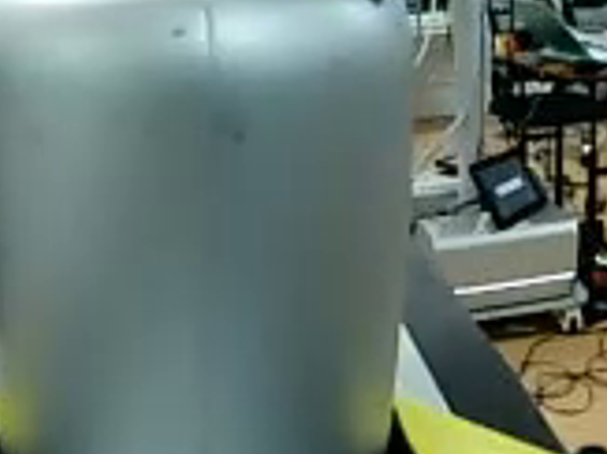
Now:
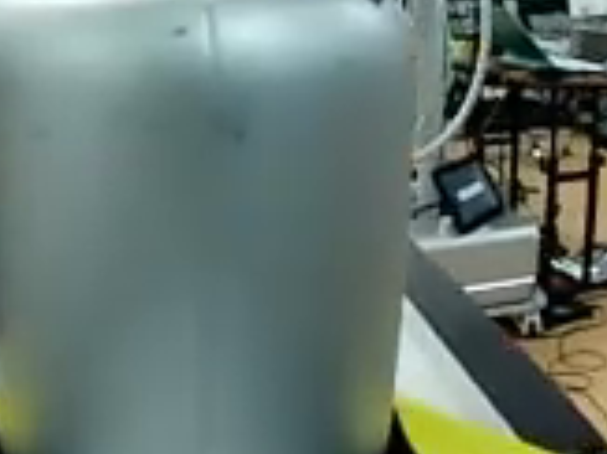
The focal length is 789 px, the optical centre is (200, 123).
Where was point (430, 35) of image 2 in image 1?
[466, 31]
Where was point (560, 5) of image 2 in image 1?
out of view
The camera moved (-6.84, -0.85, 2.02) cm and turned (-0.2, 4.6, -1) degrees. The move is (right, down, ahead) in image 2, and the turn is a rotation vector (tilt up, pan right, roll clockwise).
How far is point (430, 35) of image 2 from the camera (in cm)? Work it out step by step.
In image 1: (466, 31)
Lens distortion: too large to triangulate
Depth ≈ 224.9 cm
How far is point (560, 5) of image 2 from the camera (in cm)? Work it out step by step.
In image 1: out of view, so can't triangulate
Depth ≈ 506.7 cm
